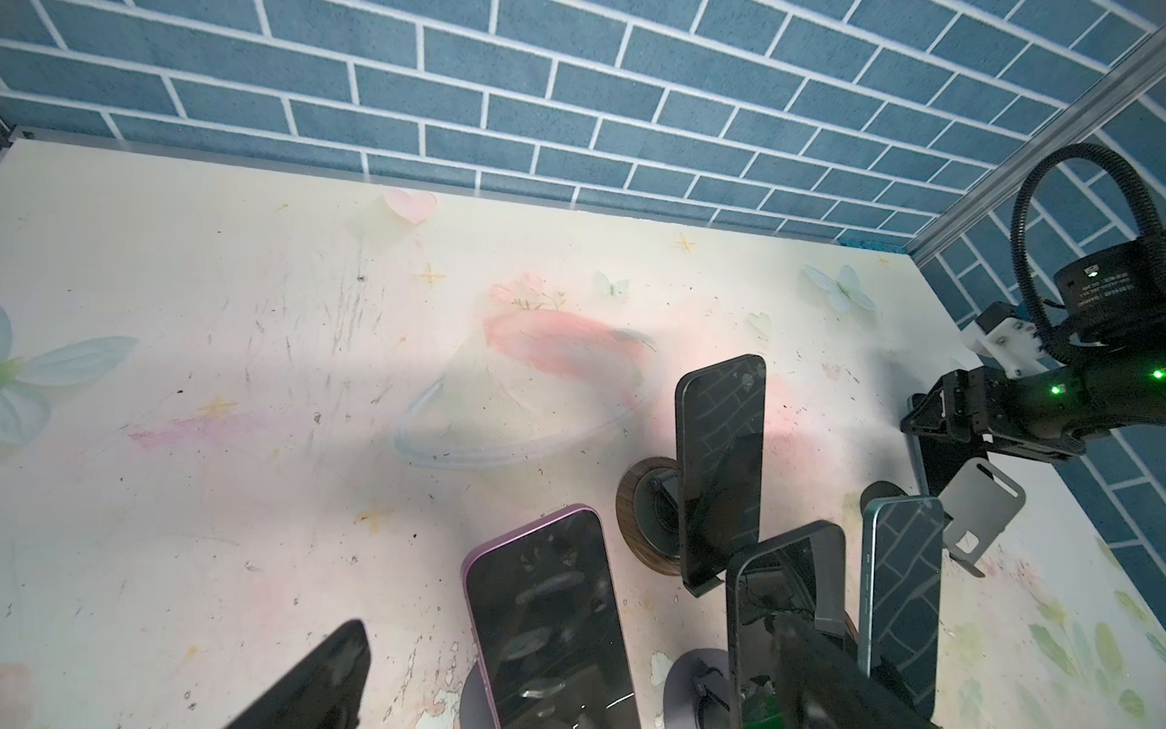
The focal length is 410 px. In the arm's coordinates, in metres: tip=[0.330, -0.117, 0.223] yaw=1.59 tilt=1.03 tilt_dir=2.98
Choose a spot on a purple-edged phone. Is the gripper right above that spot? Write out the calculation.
Purple-edged phone: pixel (542, 618)
Going straight down, the gripper lands at: (496, 650)
Gap right in the image ≈ 0.021 m
Gap up in the image ≈ 0.012 m
Image right, in the arm's axes = (cos(yaw), sin(yaw)) = (cos(1.59), sin(1.59)) = (-0.019, 1.000)
Image up, in the arm's axes = (-sin(yaw), cos(yaw)) = (-1.000, -0.019)
Move = gap right · image right + gap up · image up = 0.021 · (-0.019, 1.000) + 0.012 · (-1.000, -0.019) = (-0.012, 0.021) m
Target = tip + move = (0.330, -0.117) + (-0.012, 0.021) = (0.318, -0.096) m
Length of the move = √((-0.012)² + 0.021²) = 0.024 m
Lined up (within 0.02 m)? 0.024 ≥ 0.02, so no
